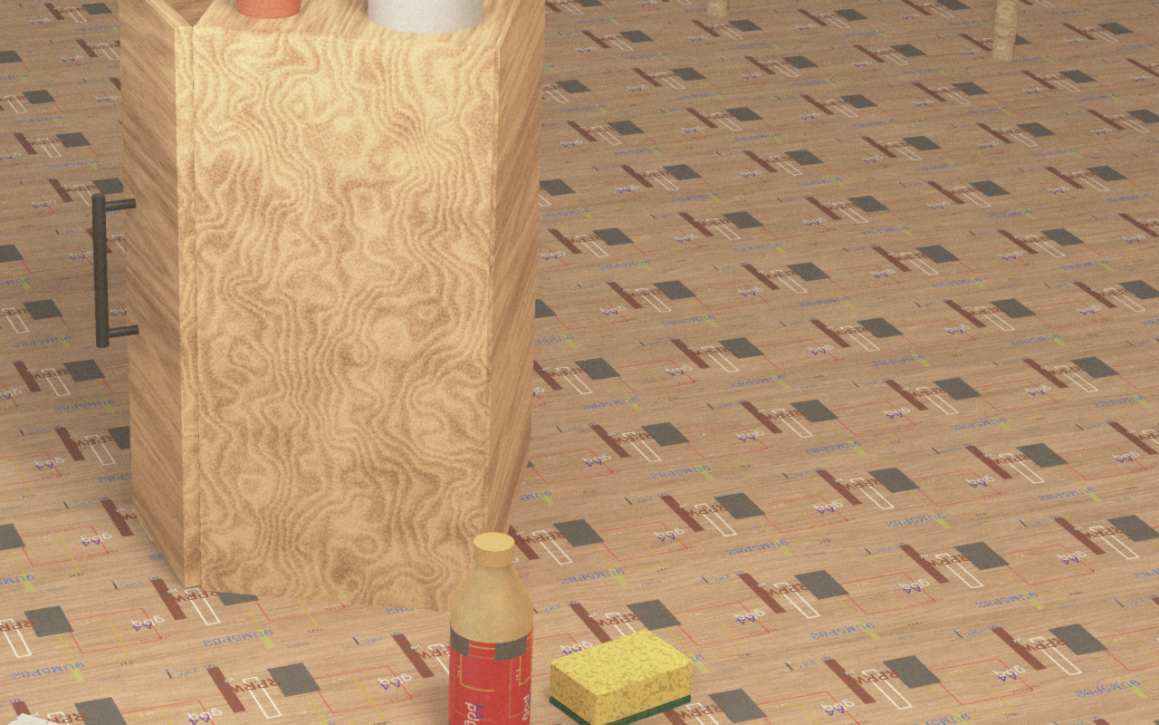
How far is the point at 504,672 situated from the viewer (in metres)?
2.25

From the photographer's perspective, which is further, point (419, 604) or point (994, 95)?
point (994, 95)

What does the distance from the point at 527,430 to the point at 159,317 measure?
0.40 meters

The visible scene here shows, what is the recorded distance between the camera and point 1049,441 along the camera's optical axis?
282.0 cm

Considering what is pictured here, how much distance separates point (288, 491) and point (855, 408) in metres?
0.65

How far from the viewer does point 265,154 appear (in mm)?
2340

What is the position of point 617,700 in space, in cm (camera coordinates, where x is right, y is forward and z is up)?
(2.8, 231.3, -25.5)

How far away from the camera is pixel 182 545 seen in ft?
8.15

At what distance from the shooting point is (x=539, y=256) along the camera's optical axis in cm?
318.9

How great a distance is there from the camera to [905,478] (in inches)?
107.86

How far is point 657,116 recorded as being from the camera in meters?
3.60

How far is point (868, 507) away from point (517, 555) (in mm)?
326

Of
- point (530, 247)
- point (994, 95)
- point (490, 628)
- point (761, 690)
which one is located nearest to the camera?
point (490, 628)

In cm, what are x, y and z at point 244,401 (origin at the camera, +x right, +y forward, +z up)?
(-26.5, 242.6, -3.1)

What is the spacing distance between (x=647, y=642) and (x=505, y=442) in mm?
255

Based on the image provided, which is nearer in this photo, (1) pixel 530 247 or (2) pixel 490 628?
(2) pixel 490 628

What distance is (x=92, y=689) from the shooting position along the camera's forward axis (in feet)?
7.71
